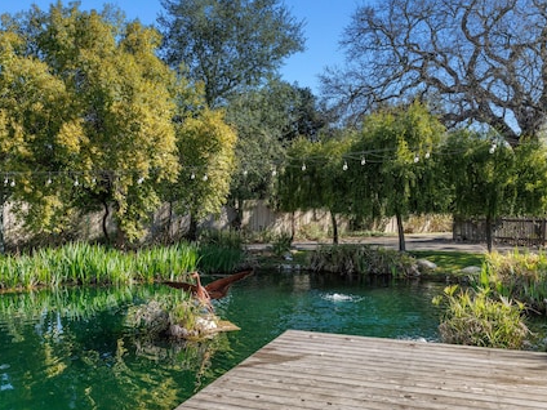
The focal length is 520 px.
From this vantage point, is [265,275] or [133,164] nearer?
[133,164]

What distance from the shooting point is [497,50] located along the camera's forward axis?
1715cm

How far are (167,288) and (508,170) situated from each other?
8976mm

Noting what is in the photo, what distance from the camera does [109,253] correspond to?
11554 mm

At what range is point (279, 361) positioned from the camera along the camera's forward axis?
4.44 metres

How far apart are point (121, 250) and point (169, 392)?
8154 mm

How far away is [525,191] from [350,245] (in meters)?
4.59

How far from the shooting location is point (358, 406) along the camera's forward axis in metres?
3.36

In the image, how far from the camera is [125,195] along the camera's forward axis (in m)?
12.3

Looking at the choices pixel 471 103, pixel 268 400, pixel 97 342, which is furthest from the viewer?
pixel 471 103

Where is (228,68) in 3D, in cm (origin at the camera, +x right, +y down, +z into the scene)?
(-152, -456, 1742)

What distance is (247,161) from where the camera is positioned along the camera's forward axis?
16.8m

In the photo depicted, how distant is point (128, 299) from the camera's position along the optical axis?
9.92 metres

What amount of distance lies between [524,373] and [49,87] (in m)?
10.3

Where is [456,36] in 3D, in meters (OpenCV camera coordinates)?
(6.12, -5.69, 18.25)

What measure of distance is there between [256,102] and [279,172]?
115 inches

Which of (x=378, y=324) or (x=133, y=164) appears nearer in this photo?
(x=378, y=324)

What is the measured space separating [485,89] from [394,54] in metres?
3.67

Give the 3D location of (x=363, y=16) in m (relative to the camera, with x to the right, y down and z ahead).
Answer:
(3.28, -7.01, 19.74)

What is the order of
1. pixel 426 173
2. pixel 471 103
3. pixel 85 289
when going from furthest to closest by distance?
1. pixel 471 103
2. pixel 426 173
3. pixel 85 289

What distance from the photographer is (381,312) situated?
30.6 feet

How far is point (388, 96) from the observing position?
19.8 meters

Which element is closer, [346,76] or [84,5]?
[84,5]
